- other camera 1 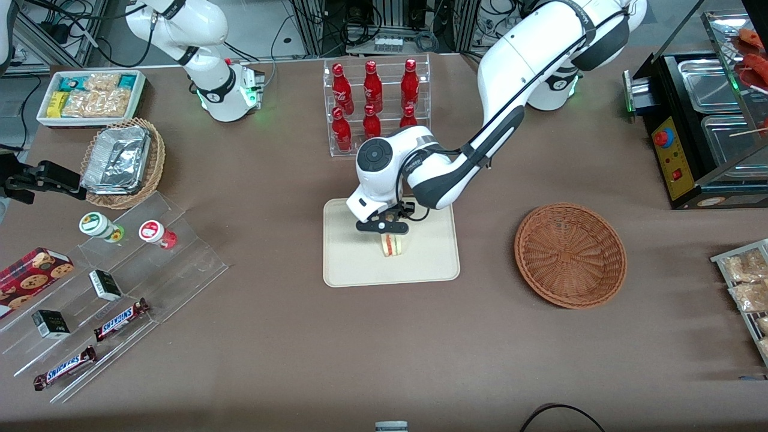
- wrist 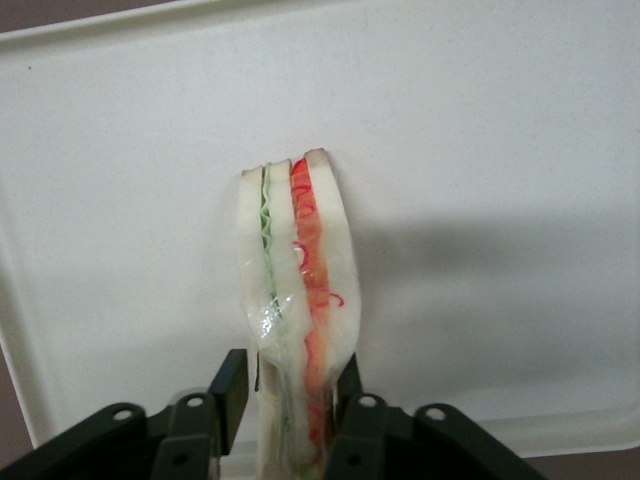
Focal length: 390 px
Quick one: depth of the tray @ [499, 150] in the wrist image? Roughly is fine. 8 inches
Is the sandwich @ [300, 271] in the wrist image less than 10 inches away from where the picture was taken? yes
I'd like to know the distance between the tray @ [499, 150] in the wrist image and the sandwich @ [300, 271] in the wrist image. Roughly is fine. 5 inches
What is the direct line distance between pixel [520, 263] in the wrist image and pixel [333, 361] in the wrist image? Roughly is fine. 5 inches
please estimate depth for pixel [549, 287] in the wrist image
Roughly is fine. 8 inches
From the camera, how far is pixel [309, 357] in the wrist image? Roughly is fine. 5 inches
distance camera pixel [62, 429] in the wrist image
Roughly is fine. 10 inches
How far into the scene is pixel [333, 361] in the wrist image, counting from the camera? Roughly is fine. 6 inches
